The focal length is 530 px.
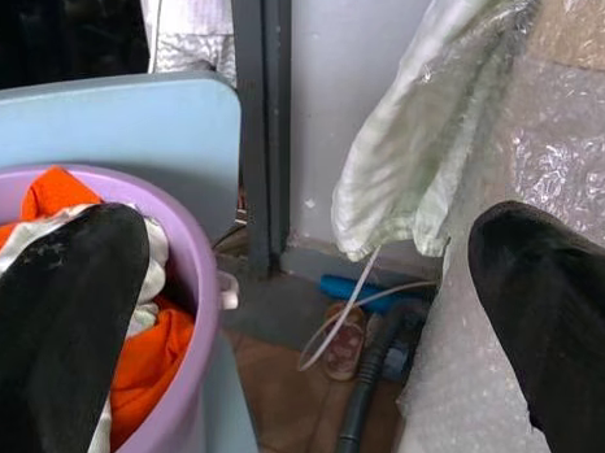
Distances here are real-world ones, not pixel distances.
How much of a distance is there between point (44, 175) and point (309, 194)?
605 mm

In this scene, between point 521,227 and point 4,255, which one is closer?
point 521,227

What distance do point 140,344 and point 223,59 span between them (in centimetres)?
67.2

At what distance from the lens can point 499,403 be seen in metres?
0.294

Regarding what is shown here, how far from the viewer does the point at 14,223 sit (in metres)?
0.432

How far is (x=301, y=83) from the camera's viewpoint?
87.0 centimetres

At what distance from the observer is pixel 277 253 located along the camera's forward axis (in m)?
1.035

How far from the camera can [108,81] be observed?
43.9 cm

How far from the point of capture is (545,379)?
3.23 inches

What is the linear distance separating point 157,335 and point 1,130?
23.0cm

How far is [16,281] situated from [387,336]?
912 millimetres

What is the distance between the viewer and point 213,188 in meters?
0.521

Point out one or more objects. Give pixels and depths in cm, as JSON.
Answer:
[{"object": "grey hose", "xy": [361, 413], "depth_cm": 88.9}]

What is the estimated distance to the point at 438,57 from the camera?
24.8 centimetres

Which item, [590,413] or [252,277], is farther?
[252,277]

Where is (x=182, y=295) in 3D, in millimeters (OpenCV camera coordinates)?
(-90, 51, 392)

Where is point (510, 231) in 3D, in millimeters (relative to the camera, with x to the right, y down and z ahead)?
(36, 1, 93)

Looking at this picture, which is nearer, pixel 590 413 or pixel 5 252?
pixel 590 413
